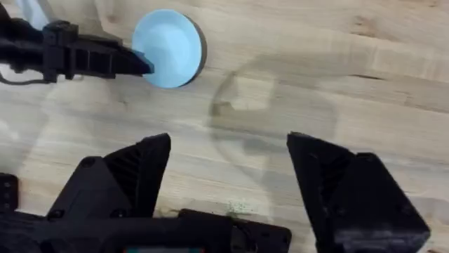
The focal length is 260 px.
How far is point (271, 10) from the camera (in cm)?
38.5
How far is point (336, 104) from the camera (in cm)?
40.6
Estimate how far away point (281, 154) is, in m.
0.426
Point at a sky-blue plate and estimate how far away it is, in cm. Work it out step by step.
Position in the image: (165, 36)
Edge pixels: (145, 57), (199, 35)
Size in pixels = sqrt((199 - 145)**2 + (57 - 35)**2) = 58 px
Actual size ~ 9.0 cm
Depth = focal length * actual size / size in pixels = 260 * 9.0 / 58 = 40.3 cm
